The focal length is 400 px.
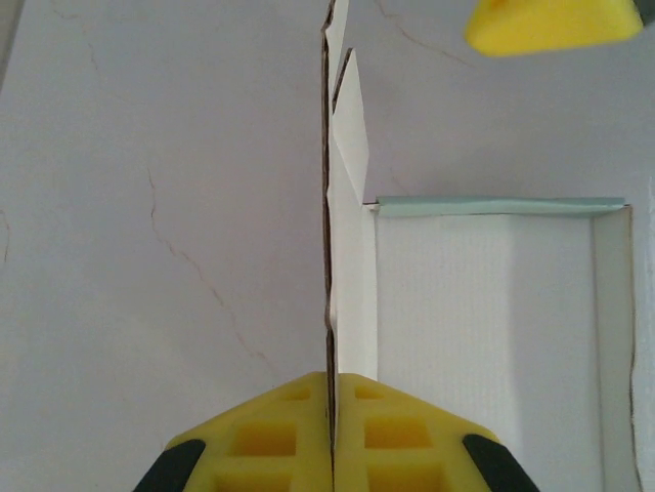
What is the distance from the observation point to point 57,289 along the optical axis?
36.6cm

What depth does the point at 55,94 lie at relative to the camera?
16.17 inches

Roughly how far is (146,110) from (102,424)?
0.279m

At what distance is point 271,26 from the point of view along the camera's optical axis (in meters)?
0.355

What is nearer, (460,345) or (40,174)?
(460,345)

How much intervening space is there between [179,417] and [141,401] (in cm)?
3.8

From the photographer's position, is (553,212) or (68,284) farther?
(68,284)

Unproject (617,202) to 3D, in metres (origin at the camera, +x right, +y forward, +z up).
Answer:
(0.170, 0.234, 0.025)

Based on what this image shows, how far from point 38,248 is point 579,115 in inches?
18.52

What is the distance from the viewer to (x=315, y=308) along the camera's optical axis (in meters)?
0.298

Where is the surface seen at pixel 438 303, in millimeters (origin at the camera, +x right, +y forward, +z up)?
(71, 259, -38)

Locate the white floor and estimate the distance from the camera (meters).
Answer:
(481, 337), 0.253 meters

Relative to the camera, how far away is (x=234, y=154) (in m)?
0.340

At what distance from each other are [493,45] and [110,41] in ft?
1.390

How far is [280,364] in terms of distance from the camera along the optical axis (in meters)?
0.297

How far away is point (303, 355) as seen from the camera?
29.4 centimetres

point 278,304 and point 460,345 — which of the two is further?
point 278,304

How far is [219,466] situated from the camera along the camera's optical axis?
0.189ft
